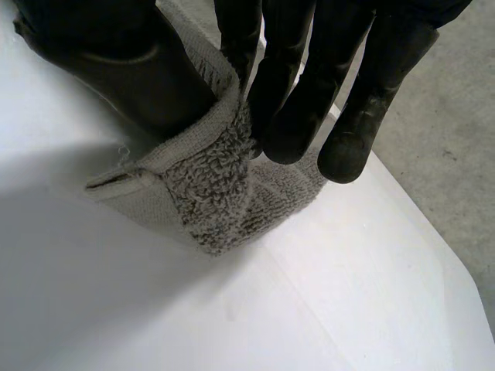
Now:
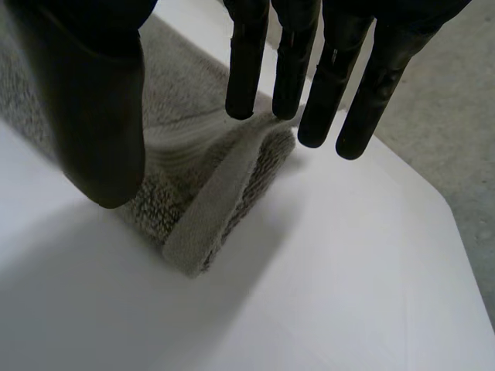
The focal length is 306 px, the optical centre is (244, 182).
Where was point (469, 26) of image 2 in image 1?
out of view
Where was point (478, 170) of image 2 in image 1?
out of view
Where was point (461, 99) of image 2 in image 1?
out of view
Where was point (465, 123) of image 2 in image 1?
out of view
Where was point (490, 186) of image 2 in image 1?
out of view
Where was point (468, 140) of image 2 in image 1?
out of view
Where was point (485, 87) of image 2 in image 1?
out of view
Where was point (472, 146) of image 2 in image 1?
out of view
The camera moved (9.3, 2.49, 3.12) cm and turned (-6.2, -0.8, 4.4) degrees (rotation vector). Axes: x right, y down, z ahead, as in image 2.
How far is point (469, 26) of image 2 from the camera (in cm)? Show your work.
Match in image 1: out of view, so can't triangulate
Depth by eye ≈ 48.5 cm
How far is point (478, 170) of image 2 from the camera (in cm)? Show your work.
Match in image 1: out of view, so can't triangulate
Depth by eye ≈ 54.8 cm
